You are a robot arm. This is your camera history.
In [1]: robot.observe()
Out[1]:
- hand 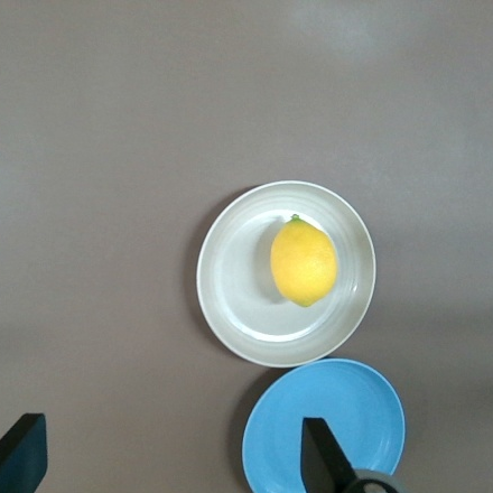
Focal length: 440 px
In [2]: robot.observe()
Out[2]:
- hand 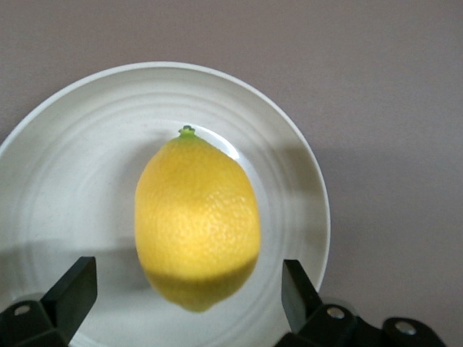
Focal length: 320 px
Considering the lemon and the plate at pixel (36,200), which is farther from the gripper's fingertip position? plate
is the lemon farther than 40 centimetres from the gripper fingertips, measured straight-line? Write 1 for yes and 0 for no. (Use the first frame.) 0
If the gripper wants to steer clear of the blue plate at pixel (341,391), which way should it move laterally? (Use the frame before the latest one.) left
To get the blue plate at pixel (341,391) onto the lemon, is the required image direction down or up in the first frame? up
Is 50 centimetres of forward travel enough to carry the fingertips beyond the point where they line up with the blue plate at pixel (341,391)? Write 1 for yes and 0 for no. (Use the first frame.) 1
